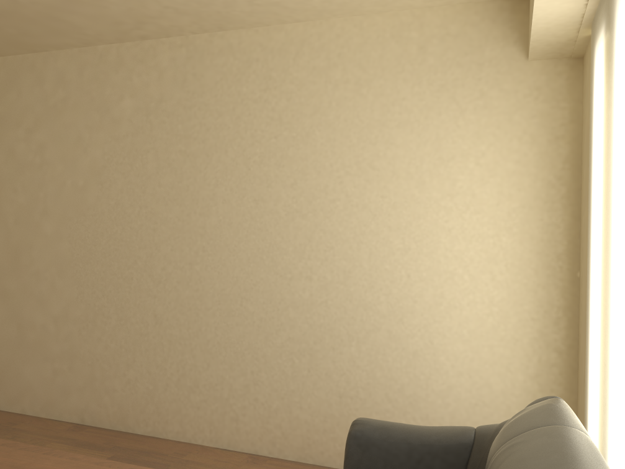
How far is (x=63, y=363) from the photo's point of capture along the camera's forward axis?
14.4 ft

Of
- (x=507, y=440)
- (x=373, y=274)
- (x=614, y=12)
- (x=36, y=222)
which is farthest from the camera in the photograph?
(x=36, y=222)

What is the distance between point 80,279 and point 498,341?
3.15m

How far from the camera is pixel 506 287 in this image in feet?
10.8

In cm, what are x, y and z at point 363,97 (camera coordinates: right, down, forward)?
(34, -91, 366)

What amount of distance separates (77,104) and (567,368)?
4.05m

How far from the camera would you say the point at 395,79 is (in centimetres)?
359

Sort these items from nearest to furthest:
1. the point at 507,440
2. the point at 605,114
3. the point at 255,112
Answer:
the point at 507,440 → the point at 605,114 → the point at 255,112

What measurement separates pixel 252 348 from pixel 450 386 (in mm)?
1351

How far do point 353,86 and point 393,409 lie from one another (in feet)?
6.95

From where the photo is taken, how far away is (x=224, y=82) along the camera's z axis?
158 inches

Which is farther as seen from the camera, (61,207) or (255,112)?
(61,207)

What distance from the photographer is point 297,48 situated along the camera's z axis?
151 inches

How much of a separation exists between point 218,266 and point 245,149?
0.86 metres

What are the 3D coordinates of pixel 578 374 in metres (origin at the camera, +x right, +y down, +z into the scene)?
(1.50, 0.79, 3.10)

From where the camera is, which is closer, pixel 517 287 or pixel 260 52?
pixel 517 287

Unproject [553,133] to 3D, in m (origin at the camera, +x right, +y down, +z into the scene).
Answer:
(1.43, -0.59, 3.25)

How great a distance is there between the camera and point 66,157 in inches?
176

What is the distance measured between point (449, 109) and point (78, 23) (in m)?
2.72

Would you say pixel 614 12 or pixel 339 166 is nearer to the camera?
pixel 614 12

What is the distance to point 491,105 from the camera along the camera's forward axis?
3382 mm

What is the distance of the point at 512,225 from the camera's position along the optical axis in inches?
130

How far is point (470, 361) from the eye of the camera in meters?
3.35
